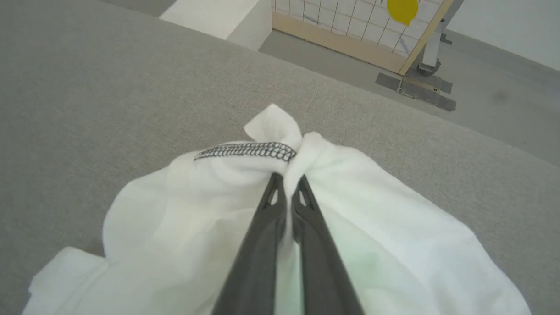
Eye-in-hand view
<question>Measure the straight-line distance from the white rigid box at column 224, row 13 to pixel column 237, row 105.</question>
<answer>53.6 cm</answer>
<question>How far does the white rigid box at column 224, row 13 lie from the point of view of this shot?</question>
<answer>61.9 cm</answer>
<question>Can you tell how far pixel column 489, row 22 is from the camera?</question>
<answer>62.1 cm</answer>
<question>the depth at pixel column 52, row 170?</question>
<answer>19.5 cm</answer>
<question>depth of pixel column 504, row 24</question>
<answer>60.6 cm</answer>
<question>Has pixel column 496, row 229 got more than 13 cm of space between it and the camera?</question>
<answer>Yep</answer>
